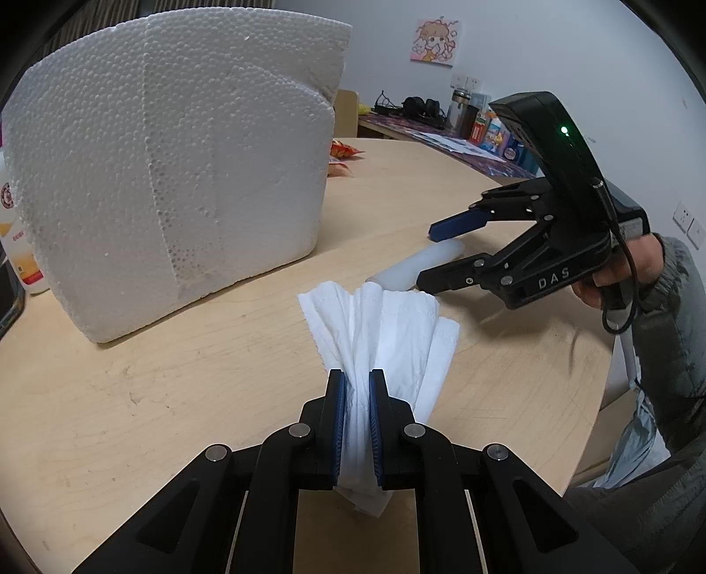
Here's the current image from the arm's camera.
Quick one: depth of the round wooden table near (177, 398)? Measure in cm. Close to 10.7 centimeters.
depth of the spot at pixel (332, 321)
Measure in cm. Its depth is about 14.6 centimeters.
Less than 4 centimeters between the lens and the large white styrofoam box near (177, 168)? No.
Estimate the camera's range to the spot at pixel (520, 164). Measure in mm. 829 millimeters.
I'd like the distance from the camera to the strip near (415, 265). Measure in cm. I'd say 19.4 centimeters.
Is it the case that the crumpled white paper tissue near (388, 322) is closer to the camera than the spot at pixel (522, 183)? Yes.
